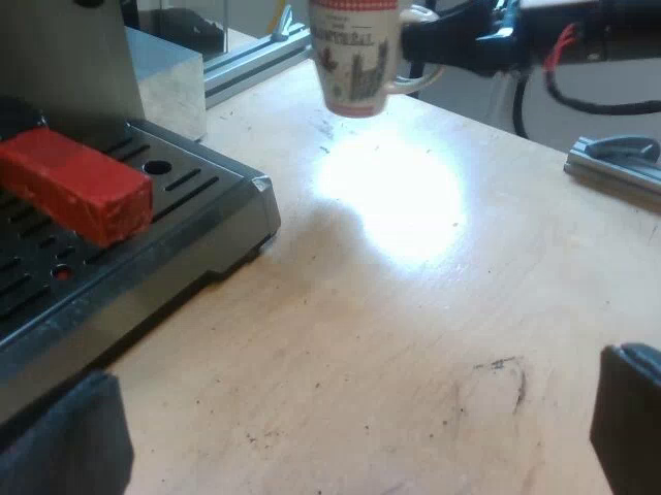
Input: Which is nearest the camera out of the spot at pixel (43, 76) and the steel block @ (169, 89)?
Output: the spot at pixel (43, 76)
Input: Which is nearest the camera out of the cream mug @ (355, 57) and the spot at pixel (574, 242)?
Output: the cream mug @ (355, 57)
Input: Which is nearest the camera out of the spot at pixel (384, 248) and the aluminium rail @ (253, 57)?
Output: the spot at pixel (384, 248)
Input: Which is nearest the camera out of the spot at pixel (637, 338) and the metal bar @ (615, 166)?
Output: the spot at pixel (637, 338)
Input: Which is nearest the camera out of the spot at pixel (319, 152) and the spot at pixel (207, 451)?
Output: the spot at pixel (207, 451)
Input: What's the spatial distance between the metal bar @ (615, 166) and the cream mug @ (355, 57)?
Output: 0.289 meters
